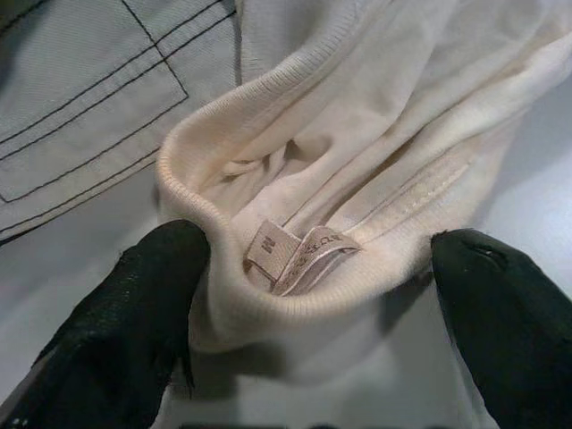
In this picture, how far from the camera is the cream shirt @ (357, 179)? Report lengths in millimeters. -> 105 mm
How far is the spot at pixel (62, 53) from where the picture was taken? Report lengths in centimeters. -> 10.4 cm
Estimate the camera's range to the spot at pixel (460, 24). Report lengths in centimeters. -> 9.8 cm
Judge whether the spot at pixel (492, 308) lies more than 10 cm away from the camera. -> nope
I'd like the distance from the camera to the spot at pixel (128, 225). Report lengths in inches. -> 4.3 in
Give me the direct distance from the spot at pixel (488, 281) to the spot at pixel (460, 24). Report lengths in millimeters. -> 70 mm
